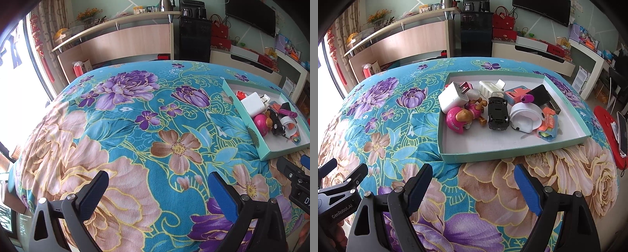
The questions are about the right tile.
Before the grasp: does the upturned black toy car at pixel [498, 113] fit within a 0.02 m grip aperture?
No.
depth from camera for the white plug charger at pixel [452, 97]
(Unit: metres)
0.181 m.
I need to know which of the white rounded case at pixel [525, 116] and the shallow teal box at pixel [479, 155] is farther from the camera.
The white rounded case.
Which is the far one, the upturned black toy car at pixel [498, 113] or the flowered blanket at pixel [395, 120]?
The flowered blanket.
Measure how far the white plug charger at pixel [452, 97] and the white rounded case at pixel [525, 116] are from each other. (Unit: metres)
0.127 m.
